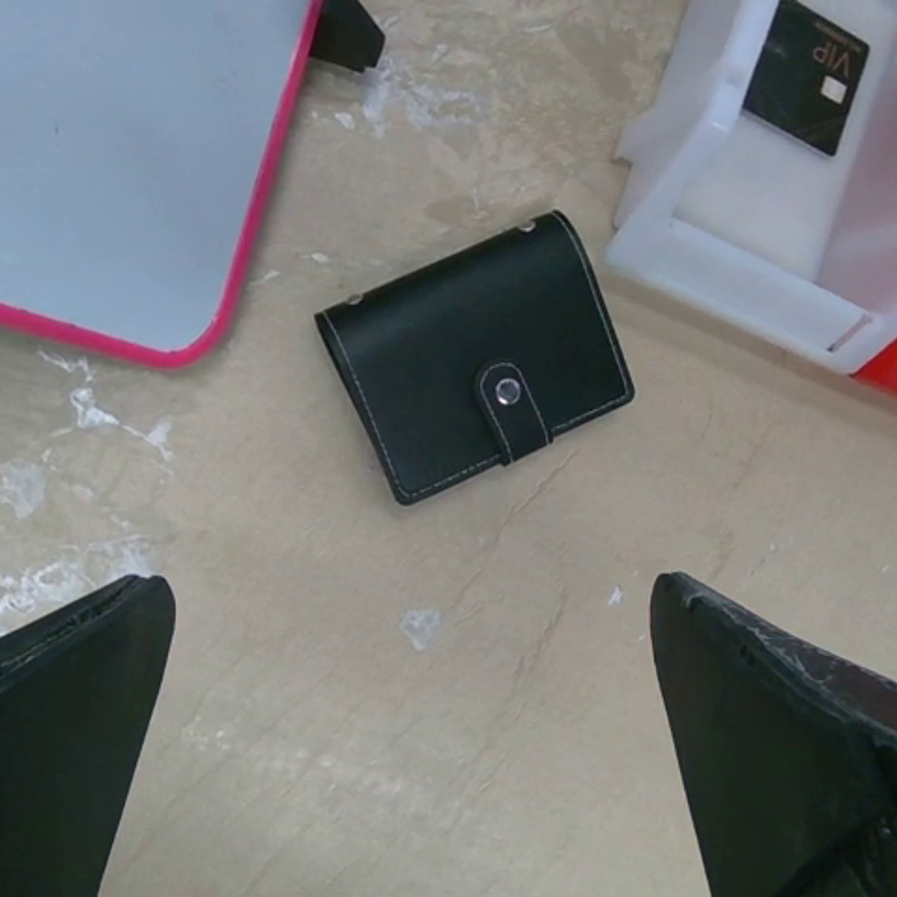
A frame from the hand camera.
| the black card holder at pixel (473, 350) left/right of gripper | right |
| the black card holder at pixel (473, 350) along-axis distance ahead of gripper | 0.148 meters |
